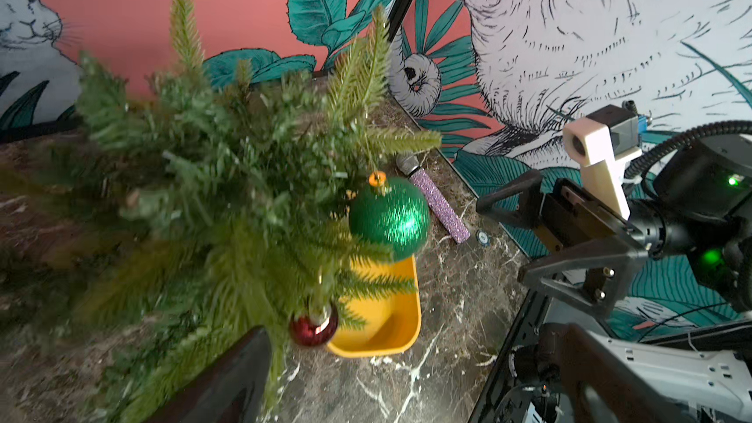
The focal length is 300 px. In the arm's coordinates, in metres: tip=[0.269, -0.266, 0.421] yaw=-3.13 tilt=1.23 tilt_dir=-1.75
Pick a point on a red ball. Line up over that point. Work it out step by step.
Red ball: at (311, 331)
Spot straight below the gripper: (260, 419)
Error right in the picture ≈ -0.016 m, ignoring height (the point only appears right of the landing spot because of the viewpoint)
Error up in the picture ≈ 0.021 m
Picture right, in the arm's axes = (cos(yaw), sin(yaw)) = (cos(-3.13), sin(-3.13)) = (-1.000, -0.012)
Picture up, in the arm's axes = (-sin(yaw), cos(yaw)) = (0.012, -1.000)
Move = error right * picture right + error up * picture up = -0.016 * (-1.000, -0.012) + 0.021 * (0.012, -1.000) = (0.016, -0.021) m
Goal = tip + move = (0.269, -0.266) + (0.016, -0.021) = (0.285, -0.287) m
Length of the move = sqrt(0.016^2 + (-0.021)^2) = 0.026 m
Lined up to begin with (within 0.02 m)? 0.026 >= 0.02, so no
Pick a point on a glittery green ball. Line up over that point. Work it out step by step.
Glittery green ball: at (390, 219)
Spot straight below the gripper: (260, 419)
Error right in the picture ≈ 0.013 m
Error up in the picture ≈ 0.079 m
Picture right, in the arm's axes = (cos(yaw), sin(yaw)) = (cos(-3.13), sin(-3.13)) = (-1.000, -0.012)
Picture up, in the arm's axes = (-sin(yaw), cos(yaw)) = (0.012, -1.000)
Move = error right * picture right + error up * picture up = 0.013 * (-1.000, -0.012) + 0.079 * (0.012, -1.000) = (-0.012, -0.079) m
Goal = tip + move = (0.269, -0.266) + (-0.012, -0.079) = (0.257, -0.345) m
Length of the move = sqrt((-0.012)^2 + (-0.079)^2) = 0.080 m
Lined up to begin with (within 0.02 m)? 0.080 >= 0.02, so no
